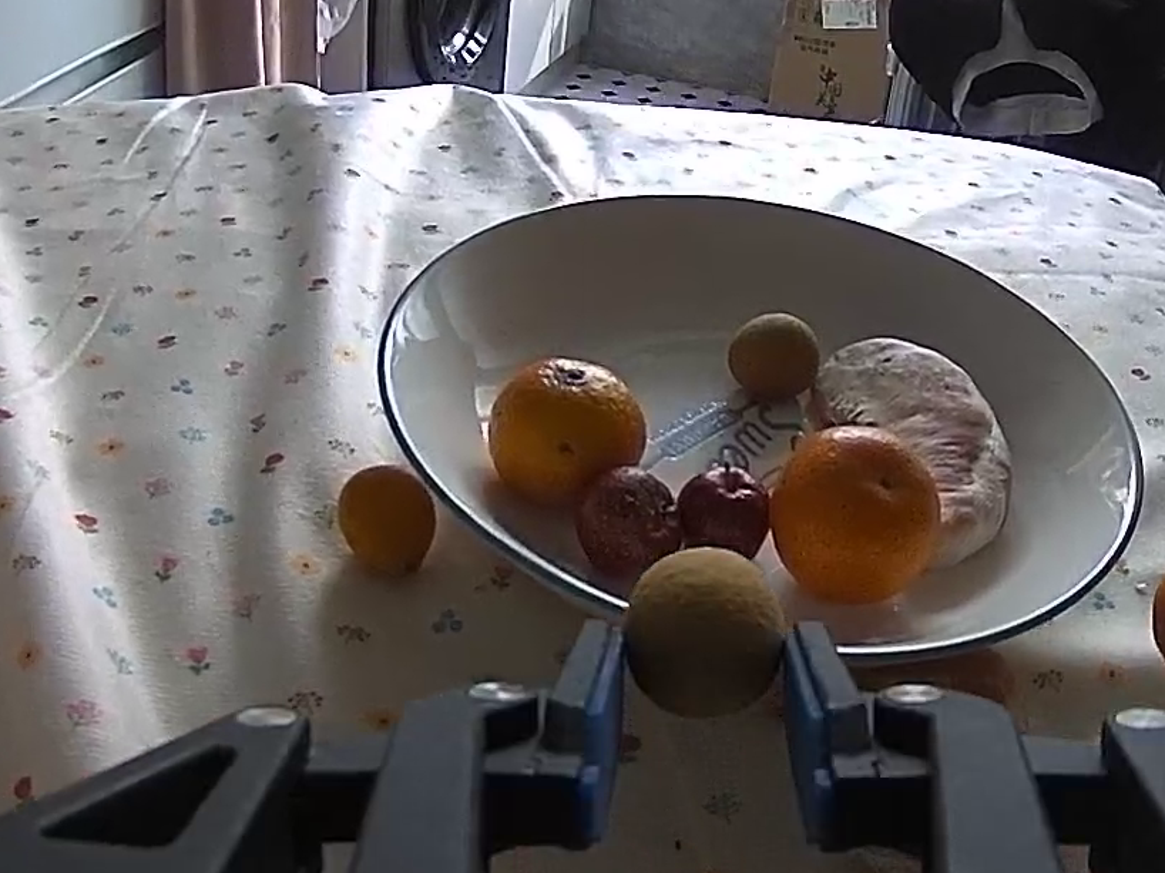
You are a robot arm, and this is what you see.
Camera-to-white bowl range? Round it.
35 centimetres.

What's the grasp width for the small orange at (850, 509)? Round it.
4 centimetres.

Give me the range from the camera to the brown round fruit at (724, 509). Round it.
26 centimetres.

